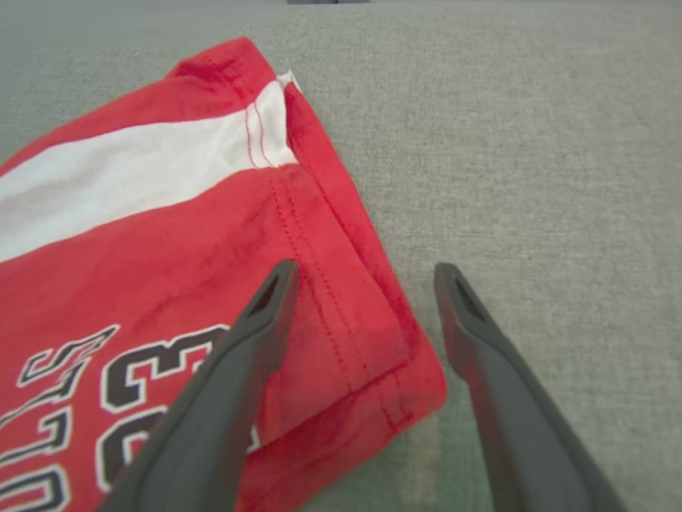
### what depth is the point at [359, 18] at
18.0 centimetres.

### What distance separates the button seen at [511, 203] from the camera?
This photo doesn't show any button.

### Is the point at [328, 180] nearer the camera than the point at [376, 397], or is it the reverse?
The nearer one is the point at [376, 397].

### Where in the image can you see the red shorts?
[131, 235]

